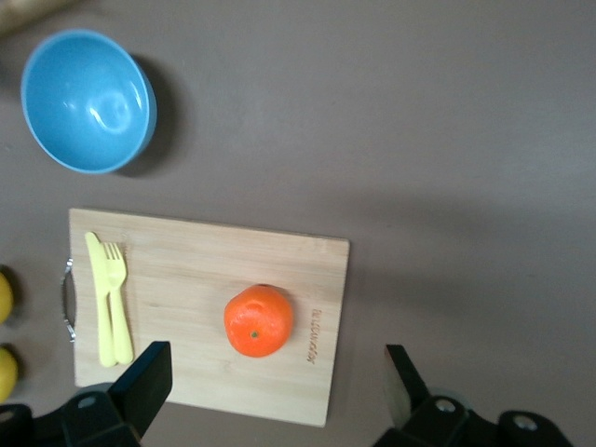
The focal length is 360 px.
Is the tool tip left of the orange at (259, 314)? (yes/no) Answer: No.
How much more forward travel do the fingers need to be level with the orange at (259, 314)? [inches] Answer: 8.0 inches.
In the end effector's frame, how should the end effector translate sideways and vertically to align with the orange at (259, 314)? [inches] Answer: 1.3 inches left, 1.8 inches down.
